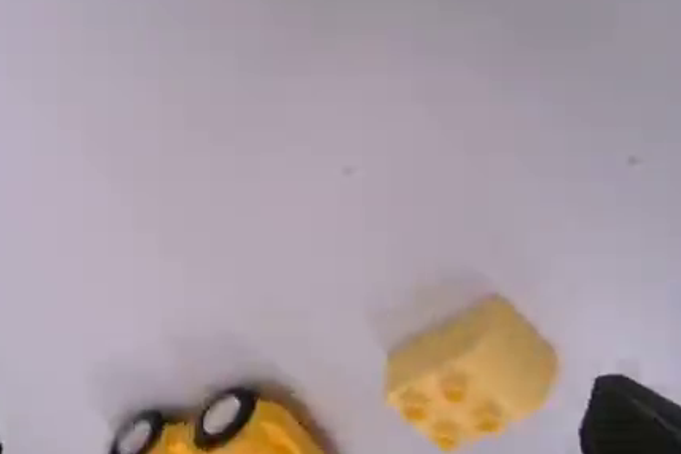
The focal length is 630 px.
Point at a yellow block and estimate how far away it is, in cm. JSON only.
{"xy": [472, 373], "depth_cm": 19.3}
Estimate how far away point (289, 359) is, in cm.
23.7
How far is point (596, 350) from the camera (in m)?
0.20
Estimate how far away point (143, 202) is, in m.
0.21
